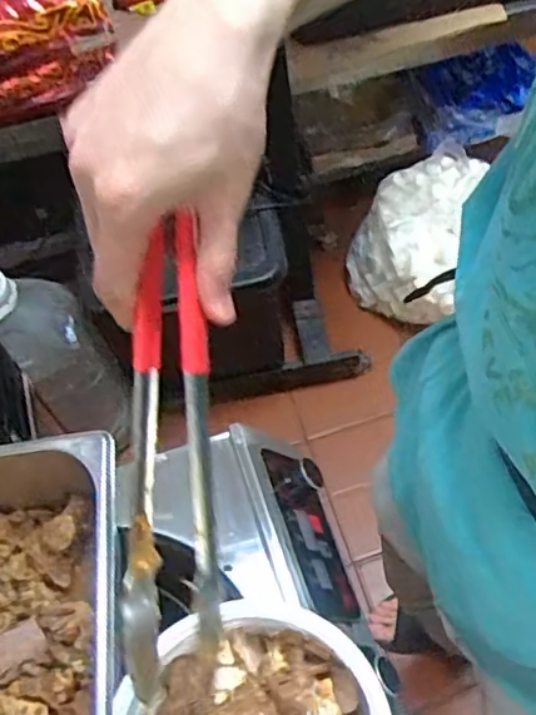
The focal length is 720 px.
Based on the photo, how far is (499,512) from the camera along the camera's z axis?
370 mm

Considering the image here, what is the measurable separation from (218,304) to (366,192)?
147.2cm

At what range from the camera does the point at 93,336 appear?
4.667ft

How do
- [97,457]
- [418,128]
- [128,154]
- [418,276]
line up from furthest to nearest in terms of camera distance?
[418,128], [418,276], [97,457], [128,154]

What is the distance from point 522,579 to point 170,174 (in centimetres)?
27.1

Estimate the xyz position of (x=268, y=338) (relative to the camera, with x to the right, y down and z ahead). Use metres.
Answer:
(0.010, -0.036, 1.611)

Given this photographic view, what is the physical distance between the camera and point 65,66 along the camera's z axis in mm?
1371

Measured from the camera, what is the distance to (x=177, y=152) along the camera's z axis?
0.327 meters

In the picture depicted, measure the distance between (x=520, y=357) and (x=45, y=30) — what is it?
3.940 ft

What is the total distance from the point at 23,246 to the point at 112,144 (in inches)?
62.33

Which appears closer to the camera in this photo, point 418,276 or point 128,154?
point 128,154

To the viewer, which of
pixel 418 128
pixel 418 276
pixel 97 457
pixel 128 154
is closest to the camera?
pixel 128 154

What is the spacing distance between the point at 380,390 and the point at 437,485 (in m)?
1.182

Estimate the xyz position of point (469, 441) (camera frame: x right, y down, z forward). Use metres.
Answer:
(0.116, 0.049, 0.395)

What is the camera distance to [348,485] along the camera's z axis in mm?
1494

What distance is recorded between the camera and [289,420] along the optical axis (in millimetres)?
1590

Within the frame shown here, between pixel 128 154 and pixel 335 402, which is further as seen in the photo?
pixel 335 402

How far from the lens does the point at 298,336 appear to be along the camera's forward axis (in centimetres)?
162.0

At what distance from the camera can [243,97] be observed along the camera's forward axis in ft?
1.103

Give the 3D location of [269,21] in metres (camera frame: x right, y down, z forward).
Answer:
(0.003, -0.147, 0.335)

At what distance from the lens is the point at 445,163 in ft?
5.448

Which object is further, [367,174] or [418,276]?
[367,174]

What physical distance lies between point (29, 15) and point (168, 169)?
1112mm
